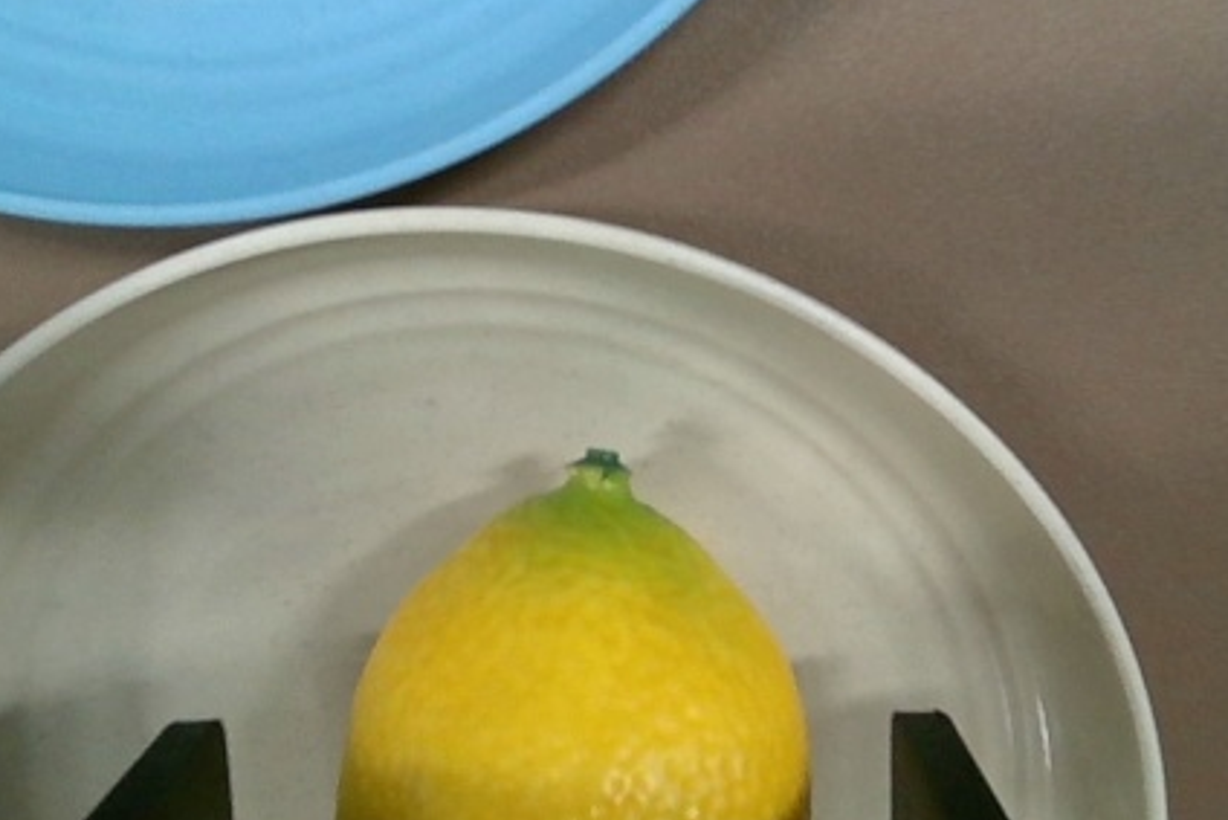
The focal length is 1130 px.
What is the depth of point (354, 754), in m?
0.132
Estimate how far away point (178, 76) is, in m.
0.143
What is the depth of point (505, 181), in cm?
15.6
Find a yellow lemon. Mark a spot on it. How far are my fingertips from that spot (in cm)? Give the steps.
Where the fingertips would meet: at (565, 731), depth ≈ 16.4 cm
Yellow lemon: at (574, 769), depth ≈ 11.9 cm
Forward = object depth - fingertip depth = 11.9 - 16.4 = -4.5 cm
Right of the fingertips ≈ 0.4 cm
Down from the fingertips ≈ -1.2 cm
Distance = √(forward² + right² + down²) = √((-4.5)² + 0.4² + (-1.2)²) = 4.7 cm
